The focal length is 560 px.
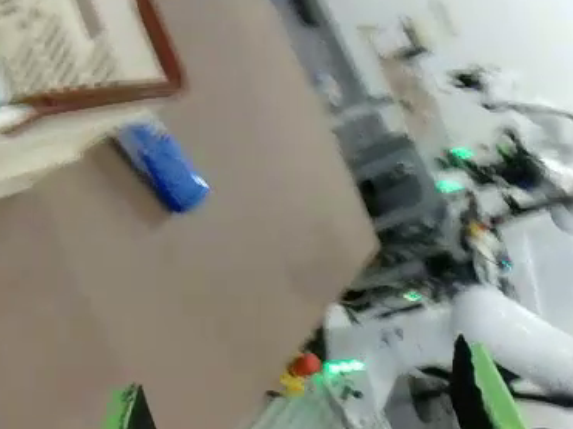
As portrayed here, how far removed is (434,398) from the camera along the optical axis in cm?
389.7

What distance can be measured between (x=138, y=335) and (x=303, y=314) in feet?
1.151

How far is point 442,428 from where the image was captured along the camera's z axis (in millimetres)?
3988

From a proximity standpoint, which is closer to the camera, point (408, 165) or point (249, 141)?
point (249, 141)

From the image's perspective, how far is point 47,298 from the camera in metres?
0.468

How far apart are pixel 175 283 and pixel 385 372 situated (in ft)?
1.983

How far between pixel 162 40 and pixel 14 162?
0.138m

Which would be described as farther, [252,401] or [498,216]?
[498,216]

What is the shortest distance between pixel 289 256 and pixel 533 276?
9.922 ft

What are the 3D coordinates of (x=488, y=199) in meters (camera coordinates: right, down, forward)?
(1.216, -0.092, 3.231)

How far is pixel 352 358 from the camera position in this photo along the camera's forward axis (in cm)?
108.2

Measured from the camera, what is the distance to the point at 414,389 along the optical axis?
12.378 feet

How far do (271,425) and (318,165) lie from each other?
488 millimetres

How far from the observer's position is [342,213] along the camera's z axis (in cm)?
110.0

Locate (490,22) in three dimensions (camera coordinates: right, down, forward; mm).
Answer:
(1422, -1346, 3595)

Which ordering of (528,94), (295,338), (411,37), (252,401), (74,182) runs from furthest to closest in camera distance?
(528,94) → (411,37) → (295,338) → (252,401) → (74,182)

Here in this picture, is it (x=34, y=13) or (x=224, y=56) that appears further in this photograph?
(x=224, y=56)

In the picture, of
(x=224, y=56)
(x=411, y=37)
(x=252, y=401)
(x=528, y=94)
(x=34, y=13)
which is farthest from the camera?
(x=528, y=94)

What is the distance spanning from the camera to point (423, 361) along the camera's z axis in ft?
3.427

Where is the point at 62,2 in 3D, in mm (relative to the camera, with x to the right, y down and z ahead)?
(-182, -174, 412)

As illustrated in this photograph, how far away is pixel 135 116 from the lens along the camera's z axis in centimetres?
39.5

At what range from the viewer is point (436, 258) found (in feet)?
9.918

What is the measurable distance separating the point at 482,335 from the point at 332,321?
1.140 ft
